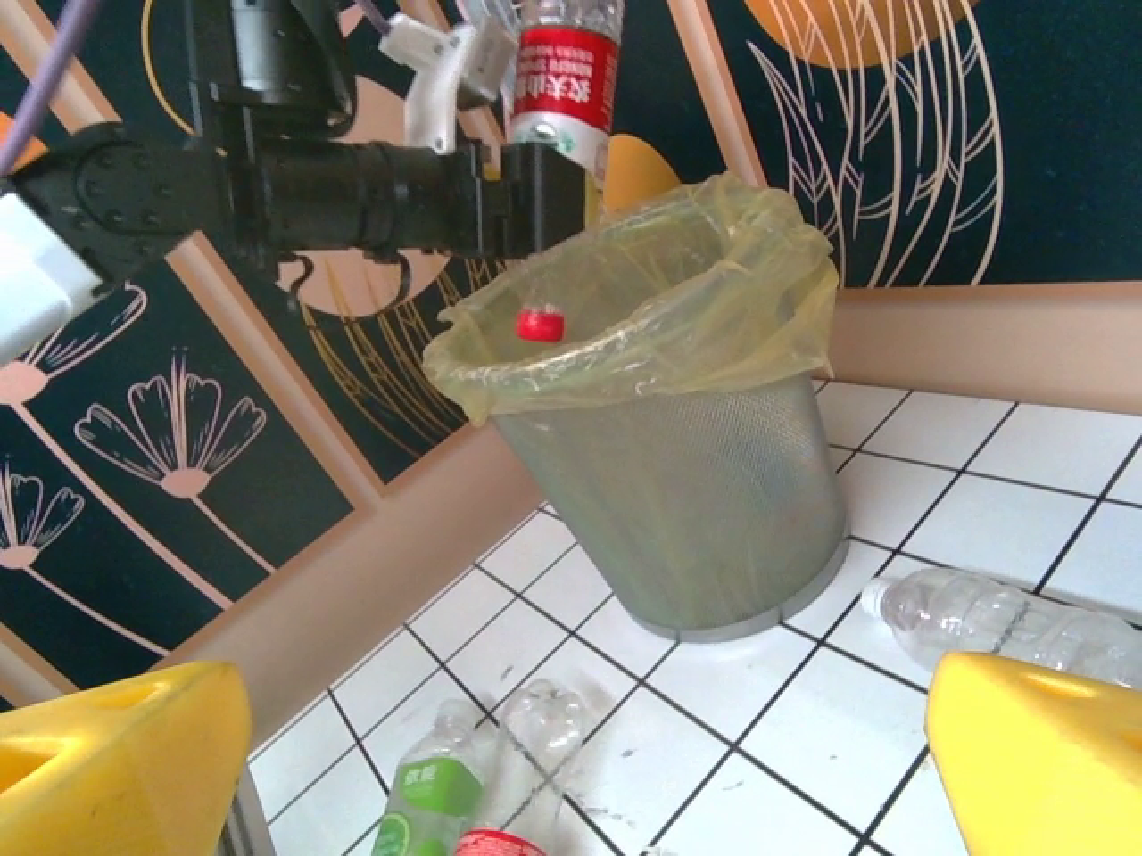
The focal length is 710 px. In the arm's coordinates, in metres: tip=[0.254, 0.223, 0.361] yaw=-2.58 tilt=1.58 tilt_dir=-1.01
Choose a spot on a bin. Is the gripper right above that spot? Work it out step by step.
Bin: at (678, 484)
Where the gripper would land: below the image
Error right in the image ≈ -0.007 m
Error up in the image ≈ 0.338 m
Image right, in the arm's axes = (cos(yaw), sin(yaw)) = (cos(-2.58), sin(-2.58)) = (-0.846, -0.533)
Image up, in the arm's axes = (-sin(yaw), cos(yaw)) = (0.533, -0.846)
Move = error right · image right + error up · image up = -0.007 · (-0.846, -0.533) + 0.338 · (0.533, -0.846) = (0.186, -0.282) m
Goal = tip + move = (0.254, 0.223) + (0.186, -0.282) = (0.440, -0.059) m
Length of the move = √(0.186² + (-0.282)²) = 0.338 m
Lined up (within 0.02 m)? 0.338 ≥ 0.02, so no
